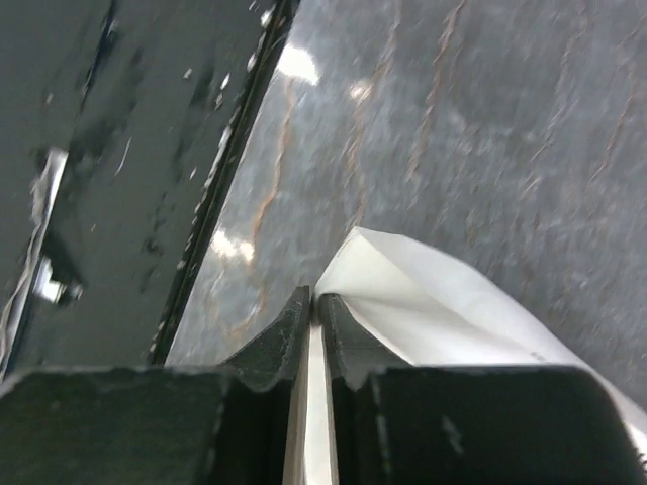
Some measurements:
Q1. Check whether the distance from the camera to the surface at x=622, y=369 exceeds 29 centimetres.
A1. No.

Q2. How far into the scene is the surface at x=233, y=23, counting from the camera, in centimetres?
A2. I'd say 16.6 centimetres.

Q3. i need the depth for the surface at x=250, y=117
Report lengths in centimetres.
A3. It's roughly 17.5 centimetres from the lens.

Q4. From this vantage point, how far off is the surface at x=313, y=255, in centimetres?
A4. The camera is 18.8 centimetres from the surface at x=313, y=255.

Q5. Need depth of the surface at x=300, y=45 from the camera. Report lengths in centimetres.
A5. Roughly 17.1 centimetres.

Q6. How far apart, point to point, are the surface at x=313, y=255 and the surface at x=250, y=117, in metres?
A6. Close to 0.069 metres.

